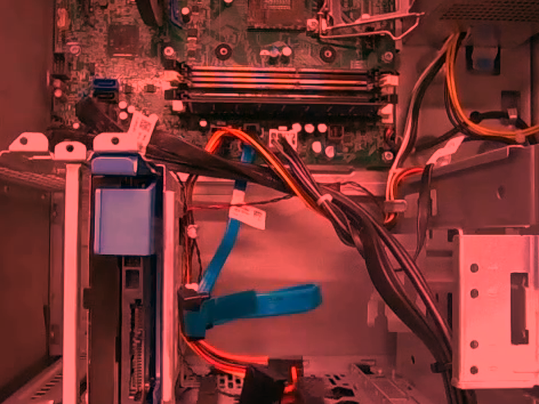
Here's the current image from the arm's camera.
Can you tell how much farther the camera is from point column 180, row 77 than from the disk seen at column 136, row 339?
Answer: 5.1 in.
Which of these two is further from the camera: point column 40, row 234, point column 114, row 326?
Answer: Point column 40, row 234.
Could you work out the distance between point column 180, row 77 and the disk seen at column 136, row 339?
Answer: 7.5 in.
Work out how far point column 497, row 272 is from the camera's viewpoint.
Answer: 7.3 in.
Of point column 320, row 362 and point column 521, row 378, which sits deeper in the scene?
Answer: Point column 320, row 362.
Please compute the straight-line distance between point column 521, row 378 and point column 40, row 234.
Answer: 11.1 in.
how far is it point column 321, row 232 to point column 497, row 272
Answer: 6.6 in.
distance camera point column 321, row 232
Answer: 13.6 in.
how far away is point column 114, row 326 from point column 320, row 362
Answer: 7.9 in.
